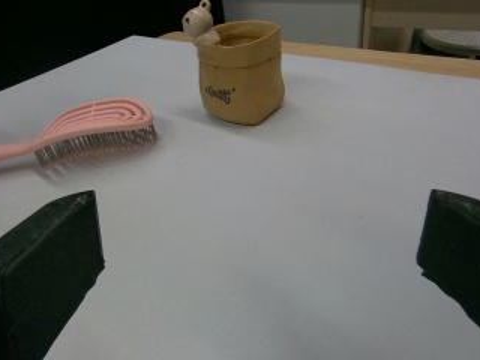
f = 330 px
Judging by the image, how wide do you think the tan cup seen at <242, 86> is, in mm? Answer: Roughly 73 mm.
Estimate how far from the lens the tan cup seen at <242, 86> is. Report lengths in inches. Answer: Roughly 11.3 in.
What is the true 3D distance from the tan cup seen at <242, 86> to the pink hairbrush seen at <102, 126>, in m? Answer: Roughly 0.129 m.
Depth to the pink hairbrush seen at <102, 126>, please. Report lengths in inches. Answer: Roughly 11.4 in.
